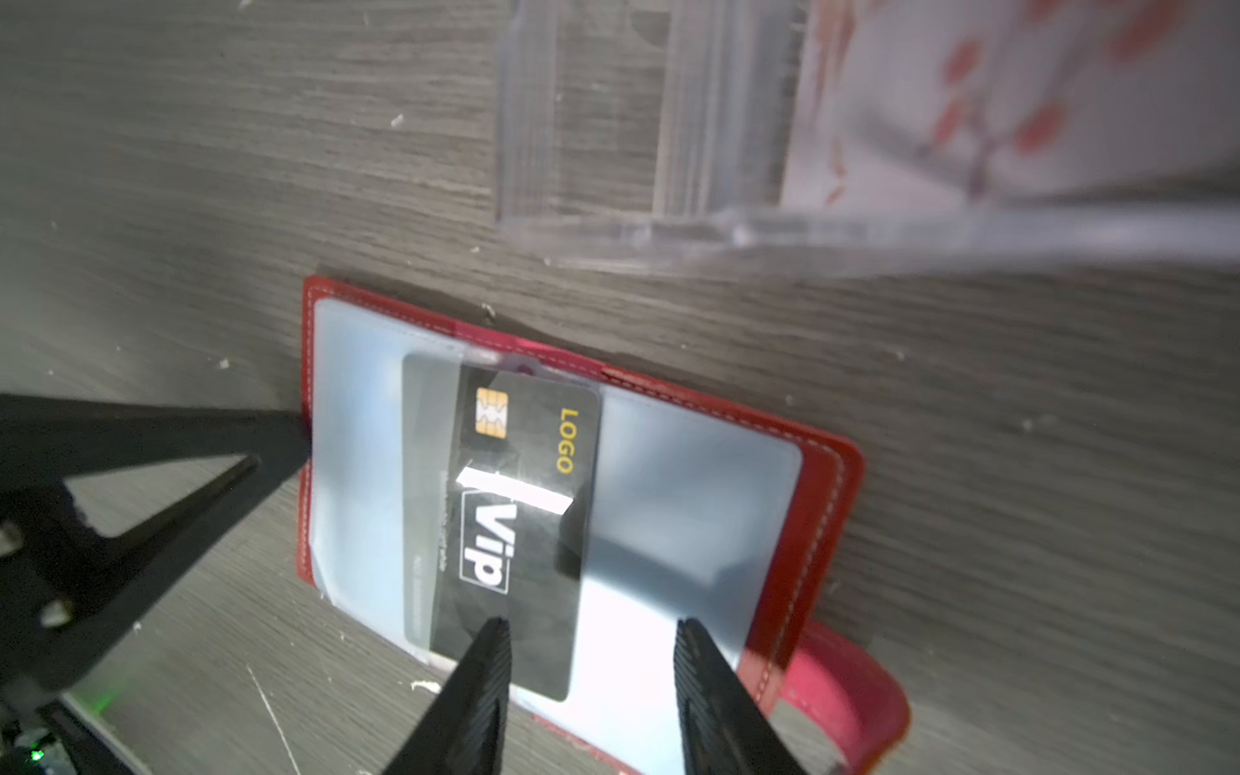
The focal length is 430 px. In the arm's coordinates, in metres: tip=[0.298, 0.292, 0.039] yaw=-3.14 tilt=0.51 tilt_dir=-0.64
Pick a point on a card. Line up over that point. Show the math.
Card: pixel (524, 511)
Going straight down, the gripper lands at: (614, 599)
Gap right in the picture ≈ -0.023 m
Gap up in the picture ≈ 0.018 m
Picture right, in the arm's axes = (cos(yaw), sin(yaw)) = (cos(-3.14), sin(-3.14)) = (-1.000, -0.002)
Picture up, in the arm's axes = (-sin(yaw), cos(yaw)) = (0.002, -1.000)
Move = gap right × picture right + gap up × picture up = -0.023 × (-1.000, -0.002) + 0.018 × (0.002, -1.000) = (0.023, -0.018) m
Goal = tip + move = (0.298, 0.292) + (0.023, -0.018) = (0.321, 0.274) m
Distance to move = √(0.023² + (-0.018)²) = 0.029 m
Lined up to begin with (within 0.02 m)? 0.029 ≥ 0.02, so no
